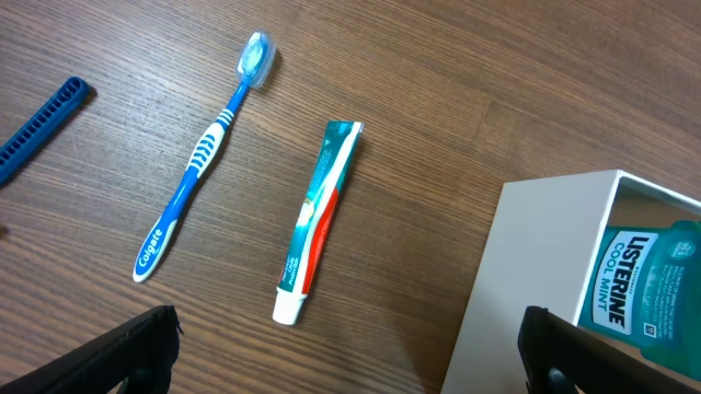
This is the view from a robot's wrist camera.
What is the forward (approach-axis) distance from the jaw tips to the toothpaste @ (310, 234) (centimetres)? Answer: About 12.9 centimetres.
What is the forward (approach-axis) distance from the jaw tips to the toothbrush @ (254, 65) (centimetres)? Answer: About 17.7 centimetres.
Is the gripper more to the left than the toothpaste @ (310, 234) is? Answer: No.
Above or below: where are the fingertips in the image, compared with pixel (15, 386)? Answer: Above.
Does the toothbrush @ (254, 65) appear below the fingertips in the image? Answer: No.
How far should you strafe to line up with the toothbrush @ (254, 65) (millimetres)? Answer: Left: 63 millimetres.
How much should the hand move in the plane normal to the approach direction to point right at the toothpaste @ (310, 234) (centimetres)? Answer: Left: 2.6 centimetres, then down: 5.3 centimetres.
